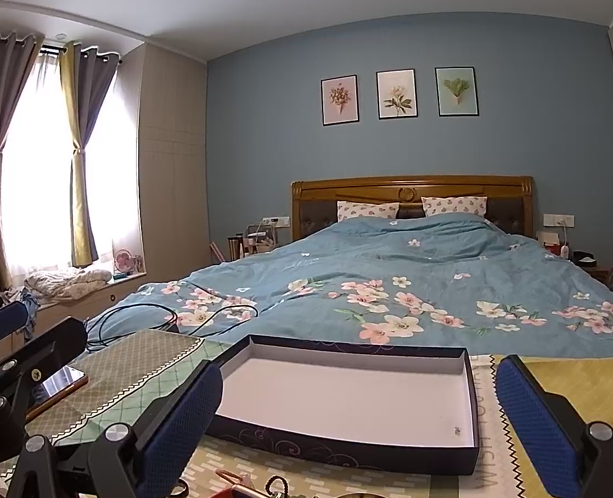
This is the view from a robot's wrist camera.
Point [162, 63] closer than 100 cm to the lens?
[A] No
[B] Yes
[A] No
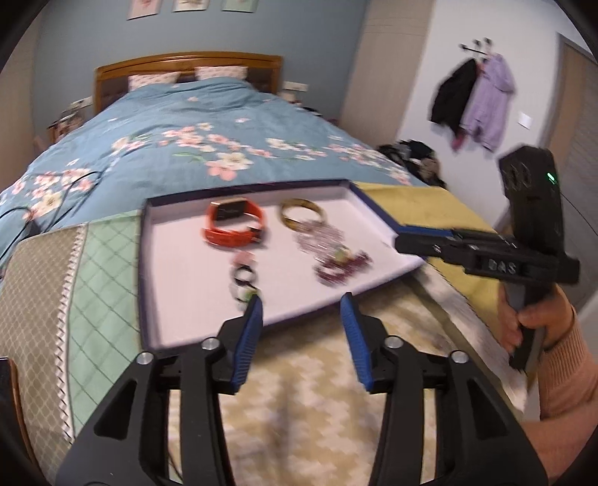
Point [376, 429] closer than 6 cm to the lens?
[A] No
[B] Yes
[A] No
